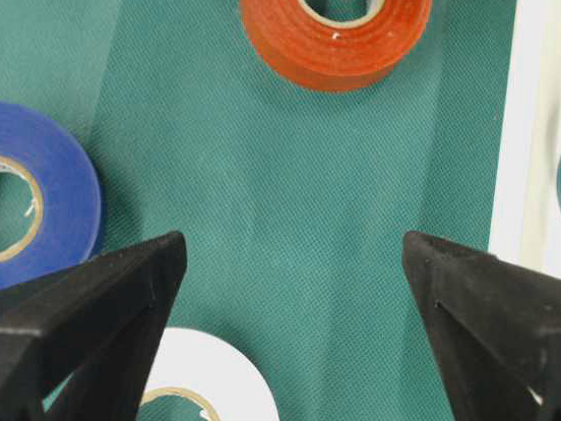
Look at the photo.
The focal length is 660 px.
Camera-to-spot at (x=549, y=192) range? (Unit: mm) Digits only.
268
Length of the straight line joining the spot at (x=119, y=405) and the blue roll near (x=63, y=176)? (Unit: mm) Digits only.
127
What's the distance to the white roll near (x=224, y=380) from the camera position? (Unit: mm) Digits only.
225
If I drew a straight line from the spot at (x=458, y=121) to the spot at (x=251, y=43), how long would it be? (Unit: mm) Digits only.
90
